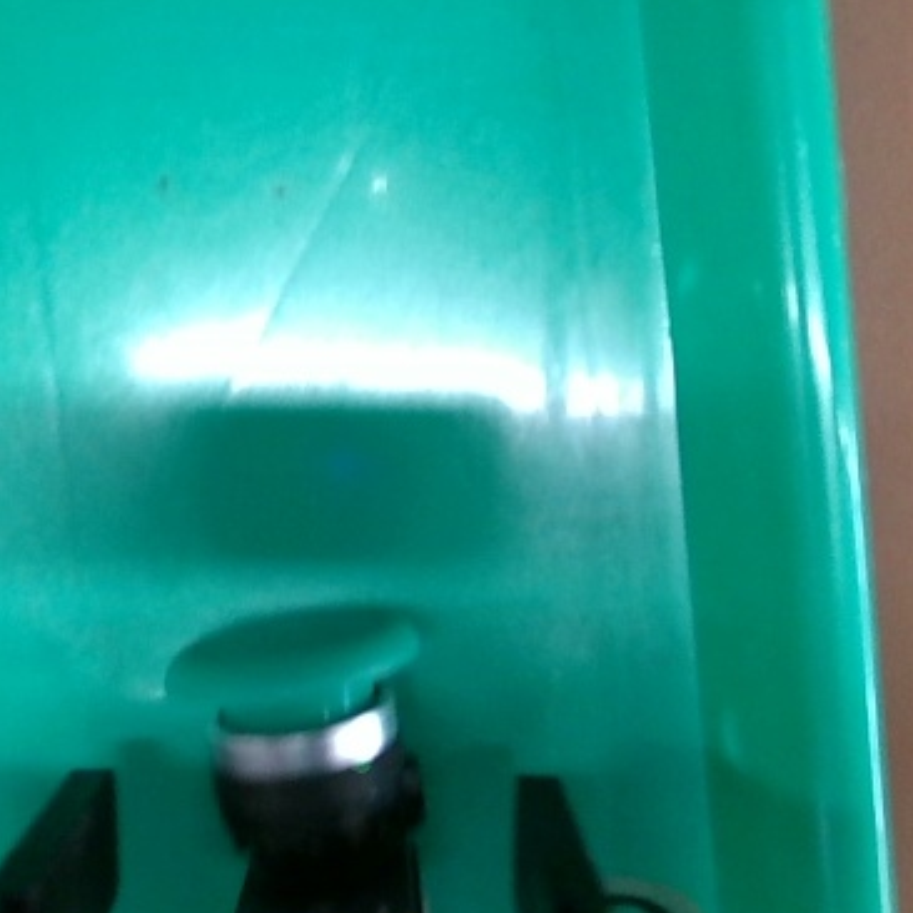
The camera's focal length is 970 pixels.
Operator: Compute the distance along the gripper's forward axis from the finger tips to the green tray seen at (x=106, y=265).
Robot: roughly 1.2 cm
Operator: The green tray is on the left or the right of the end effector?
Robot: left
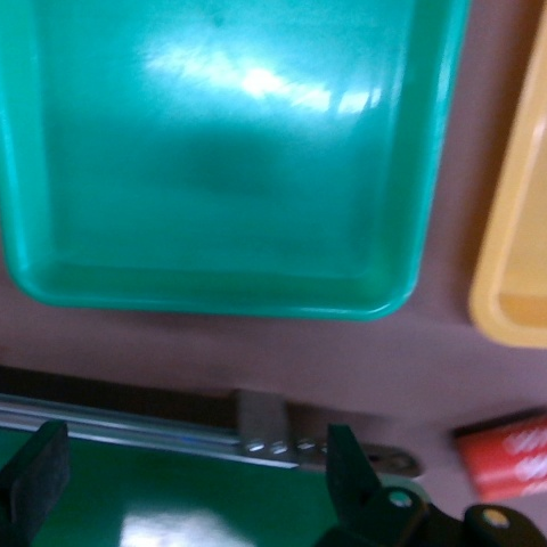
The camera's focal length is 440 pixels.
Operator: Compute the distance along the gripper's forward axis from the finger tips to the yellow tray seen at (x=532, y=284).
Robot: roughly 13.0 cm
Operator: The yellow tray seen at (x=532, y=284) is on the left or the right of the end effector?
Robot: right
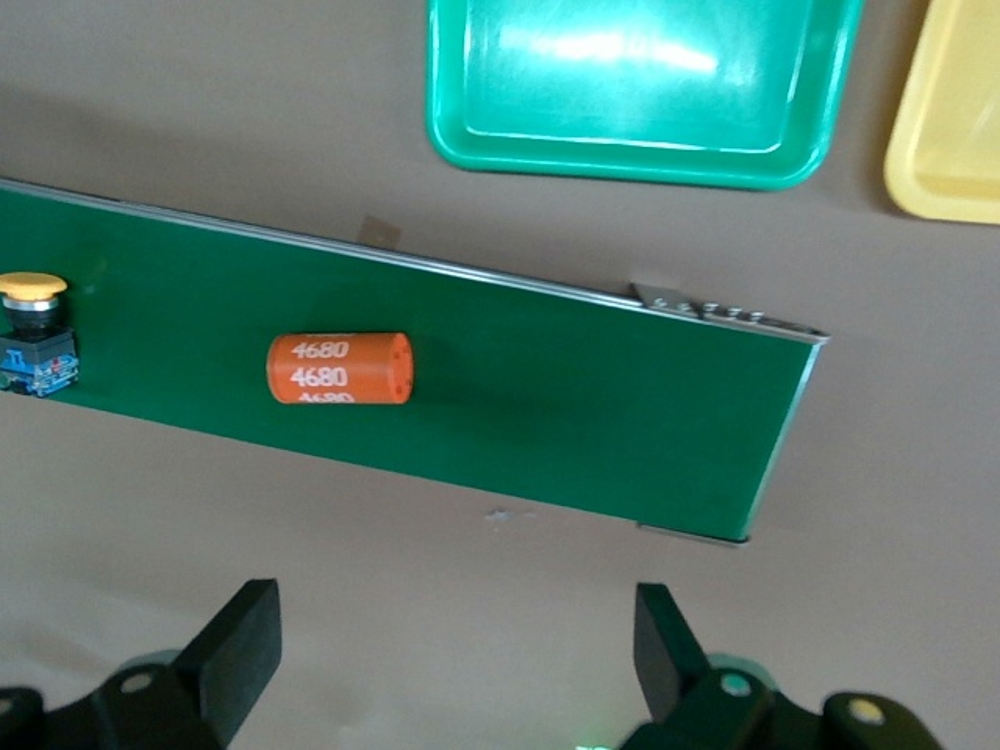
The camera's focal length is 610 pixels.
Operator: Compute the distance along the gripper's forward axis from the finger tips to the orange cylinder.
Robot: roughly 17.7 cm
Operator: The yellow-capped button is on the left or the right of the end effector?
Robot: left
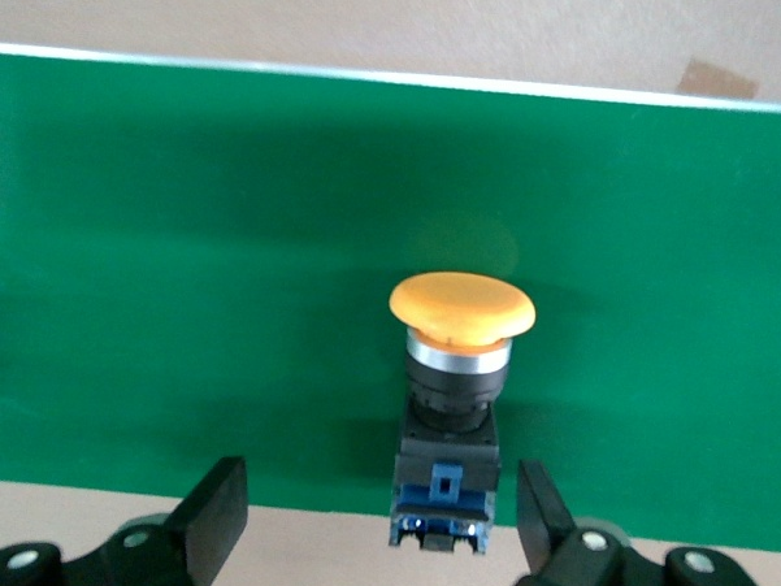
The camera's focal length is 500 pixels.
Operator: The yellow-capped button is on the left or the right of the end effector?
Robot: right
